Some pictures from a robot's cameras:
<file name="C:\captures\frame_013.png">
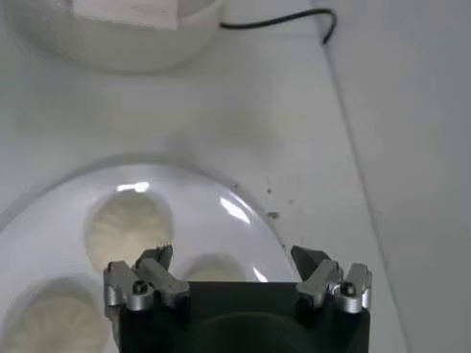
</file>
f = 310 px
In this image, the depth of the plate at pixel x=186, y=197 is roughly 34.1 centimetres.
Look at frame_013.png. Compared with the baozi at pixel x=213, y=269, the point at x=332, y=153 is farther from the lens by 9.4 centimetres.
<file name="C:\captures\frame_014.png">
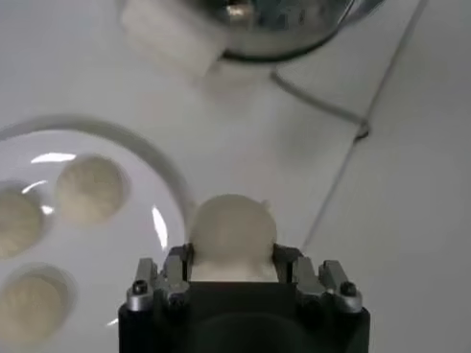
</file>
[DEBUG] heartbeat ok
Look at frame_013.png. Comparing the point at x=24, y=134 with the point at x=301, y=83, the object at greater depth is the point at x=301, y=83.
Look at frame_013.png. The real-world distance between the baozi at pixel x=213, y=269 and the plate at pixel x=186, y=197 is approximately 8.2 centimetres.
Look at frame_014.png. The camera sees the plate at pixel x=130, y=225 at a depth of 45.0 centimetres.
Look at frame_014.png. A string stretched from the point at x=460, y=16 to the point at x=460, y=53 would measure 7.7 centimetres.
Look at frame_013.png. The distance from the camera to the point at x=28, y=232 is 27.5 centimetres.
